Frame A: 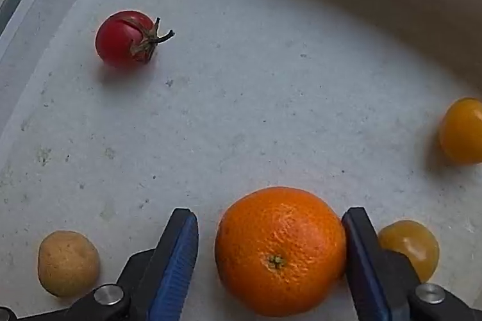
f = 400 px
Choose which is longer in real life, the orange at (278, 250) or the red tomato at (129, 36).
The orange

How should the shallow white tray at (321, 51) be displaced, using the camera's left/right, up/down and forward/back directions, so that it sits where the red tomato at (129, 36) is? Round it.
Left by 3 in, up by 0 in and back by 0 in

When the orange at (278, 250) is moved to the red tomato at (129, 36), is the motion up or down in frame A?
Up

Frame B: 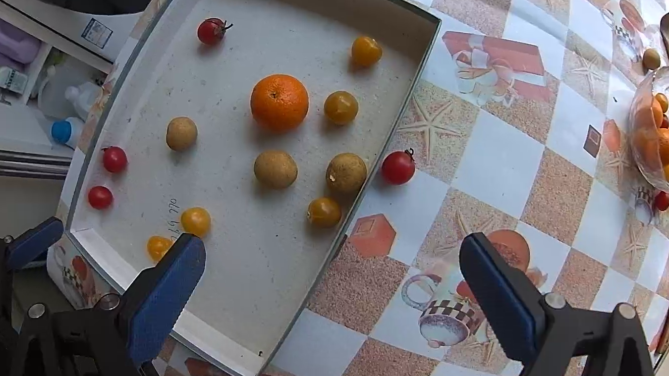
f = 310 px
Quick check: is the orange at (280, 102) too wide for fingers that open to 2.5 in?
No

